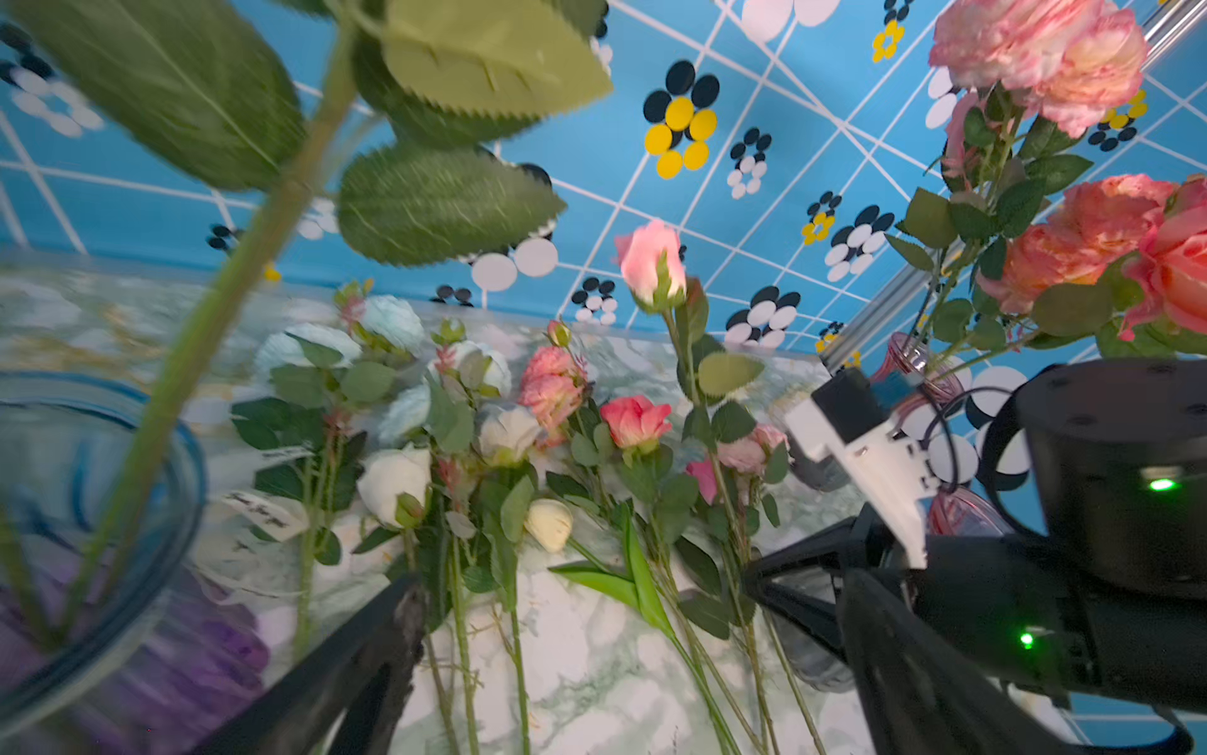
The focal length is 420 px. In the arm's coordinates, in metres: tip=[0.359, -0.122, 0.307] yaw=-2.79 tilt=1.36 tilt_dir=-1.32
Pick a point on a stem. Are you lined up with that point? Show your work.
Stem: at (274, 224)
Going straight down, the gripper lands: below the picture
Offset right in the picture ≈ -0.099 m
Offset up in the picture ≈ 0.055 m
Picture right, in the arm's axes = (cos(yaw), sin(yaw)) = (cos(-2.79), sin(-2.79)) = (-0.939, -0.344)
Picture up, in the arm's axes = (-sin(yaw), cos(yaw)) = (0.344, -0.939)
Move = offset right × picture right + offset up × picture up = -0.099 × (-0.939, -0.344) + 0.055 × (0.344, -0.939) = (0.112, -0.018) m
Goal = tip + move = (0.359, -0.122) + (0.112, -0.018) = (0.471, -0.140) m
Distance to move = √(0.112² + (-0.018)²) = 0.113 m
Lined up (within 0.02 m)? 0.113 ≥ 0.02, so no
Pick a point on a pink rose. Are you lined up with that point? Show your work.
Pink rose: at (651, 245)
Going straight down, the gripper lands: below the picture
Offset right in the picture ≈ 0.036 m
Offset up in the picture ≈ 0.238 m
Picture right, in the arm's axes = (cos(yaw), sin(yaw)) = (cos(-2.79), sin(-2.79)) = (-0.939, -0.344)
Picture up, in the arm's axes = (-sin(yaw), cos(yaw)) = (0.344, -0.939)
Move = offset right × picture right + offset up × picture up = 0.036 × (-0.939, -0.344) + 0.238 × (0.344, -0.939) = (0.048, -0.236) m
Goal = tip + move = (0.359, -0.122) + (0.048, -0.236) = (0.407, -0.358) m
Distance to move = √(0.048² + (-0.236)²) = 0.241 m
Lined up (within 0.02 m)? 0.241 ≥ 0.02, so no
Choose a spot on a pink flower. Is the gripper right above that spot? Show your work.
Pink flower: at (634, 420)
Going straight down, the gripper lands: below the picture
Offset right in the picture ≈ 0.123 m
Offset up in the picture ≈ 0.280 m
Picture right, in the arm's axes = (cos(yaw), sin(yaw)) = (cos(-2.79), sin(-2.79)) = (-0.939, -0.344)
Picture up, in the arm's axes = (-sin(yaw), cos(yaw)) = (0.344, -0.939)
Move = offset right × picture right + offset up × picture up = 0.123 × (-0.939, -0.344) + 0.280 × (0.344, -0.939) = (-0.019, -0.305) m
Goal = tip + move = (0.359, -0.122) + (-0.019, -0.305) = (0.340, -0.427) m
Distance to move = √((-0.019)² + (-0.305)²) = 0.306 m
Lined up (within 0.02 m)? 0.306 ≥ 0.02, so no
